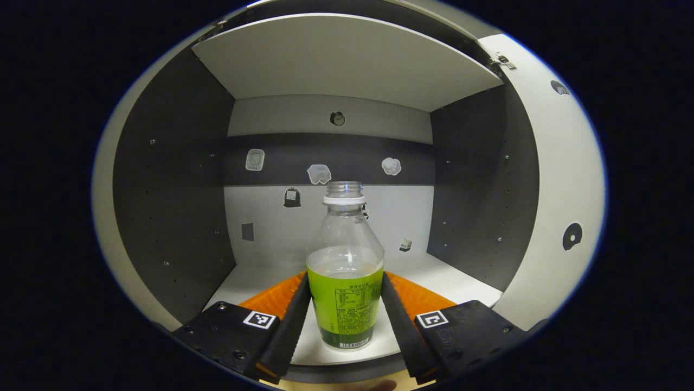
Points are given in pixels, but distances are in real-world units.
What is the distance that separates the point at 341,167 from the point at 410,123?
0.215 meters

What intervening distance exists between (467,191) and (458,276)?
20.1 centimetres

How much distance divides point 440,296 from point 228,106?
0.442 metres

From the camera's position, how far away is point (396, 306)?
8.6cm

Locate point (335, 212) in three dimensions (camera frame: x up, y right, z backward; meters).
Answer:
(-0.011, -0.007, -0.116)

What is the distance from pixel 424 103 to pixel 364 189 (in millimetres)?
280

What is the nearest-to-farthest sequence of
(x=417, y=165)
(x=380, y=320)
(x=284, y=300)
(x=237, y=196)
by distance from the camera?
(x=284, y=300) → (x=380, y=320) → (x=237, y=196) → (x=417, y=165)

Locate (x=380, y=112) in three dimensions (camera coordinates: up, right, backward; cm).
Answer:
(21.8, 7.5, -33.8)

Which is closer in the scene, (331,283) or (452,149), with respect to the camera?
(331,283)

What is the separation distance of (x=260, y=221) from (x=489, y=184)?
0.438 meters

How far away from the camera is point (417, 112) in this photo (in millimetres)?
362

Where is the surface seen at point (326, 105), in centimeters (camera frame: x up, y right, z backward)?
(21.8, -4.2, -30.8)

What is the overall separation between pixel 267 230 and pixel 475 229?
16.10 inches

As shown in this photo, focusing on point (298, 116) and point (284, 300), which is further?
point (298, 116)

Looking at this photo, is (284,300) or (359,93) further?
(359,93)

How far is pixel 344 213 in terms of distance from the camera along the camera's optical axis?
4.53 inches

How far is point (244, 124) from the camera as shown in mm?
273

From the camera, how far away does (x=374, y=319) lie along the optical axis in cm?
11.7

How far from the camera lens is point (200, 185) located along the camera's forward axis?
7.71 inches

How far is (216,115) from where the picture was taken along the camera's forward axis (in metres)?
0.205

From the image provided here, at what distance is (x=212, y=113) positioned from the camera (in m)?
0.191

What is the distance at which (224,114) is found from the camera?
23.4 cm

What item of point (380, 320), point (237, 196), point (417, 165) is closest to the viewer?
point (380, 320)
